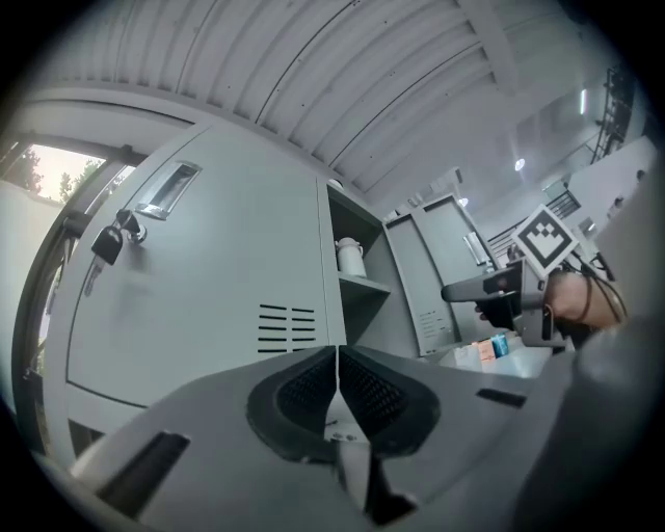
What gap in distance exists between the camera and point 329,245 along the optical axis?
26.8 cm

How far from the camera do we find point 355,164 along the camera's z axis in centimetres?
133.1

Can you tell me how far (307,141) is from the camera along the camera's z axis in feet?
3.619

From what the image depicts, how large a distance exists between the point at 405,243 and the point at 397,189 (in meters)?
1.128

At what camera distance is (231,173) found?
18.9cm

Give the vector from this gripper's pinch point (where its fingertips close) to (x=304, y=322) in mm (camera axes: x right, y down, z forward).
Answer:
(-43, 11, 64)

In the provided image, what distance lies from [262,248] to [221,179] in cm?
12.4

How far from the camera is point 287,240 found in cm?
21.0

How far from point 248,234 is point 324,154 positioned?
1432 mm

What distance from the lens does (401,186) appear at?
1.286 metres

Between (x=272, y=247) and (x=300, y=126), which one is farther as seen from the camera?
(x=300, y=126)

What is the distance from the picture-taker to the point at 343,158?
1271 mm

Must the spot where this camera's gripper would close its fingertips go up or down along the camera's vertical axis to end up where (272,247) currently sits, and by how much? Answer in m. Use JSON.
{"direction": "up", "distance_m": 0.078}

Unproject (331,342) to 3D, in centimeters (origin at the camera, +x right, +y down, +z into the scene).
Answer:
(-0.4, 9.4, 18.5)

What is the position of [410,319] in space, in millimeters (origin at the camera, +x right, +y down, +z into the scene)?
(200, 138, 380)

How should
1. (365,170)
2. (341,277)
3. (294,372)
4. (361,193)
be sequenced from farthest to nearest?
1. (361,193)
2. (365,170)
3. (341,277)
4. (294,372)

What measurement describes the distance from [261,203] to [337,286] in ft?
0.549

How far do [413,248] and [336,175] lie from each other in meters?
1.236

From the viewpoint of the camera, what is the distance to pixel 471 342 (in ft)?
0.869

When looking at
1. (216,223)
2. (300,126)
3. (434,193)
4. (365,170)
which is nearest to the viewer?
(216,223)

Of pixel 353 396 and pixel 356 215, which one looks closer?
pixel 353 396

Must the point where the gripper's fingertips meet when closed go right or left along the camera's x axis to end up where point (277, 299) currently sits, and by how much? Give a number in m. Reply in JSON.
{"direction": "left", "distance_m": 0.071}

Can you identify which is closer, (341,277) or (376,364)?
(376,364)

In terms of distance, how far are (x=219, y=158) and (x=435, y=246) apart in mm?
518

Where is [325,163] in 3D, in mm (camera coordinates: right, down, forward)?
(-88, -969, 1303)

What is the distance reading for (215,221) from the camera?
0.150 metres

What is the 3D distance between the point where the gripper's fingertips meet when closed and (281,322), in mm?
80
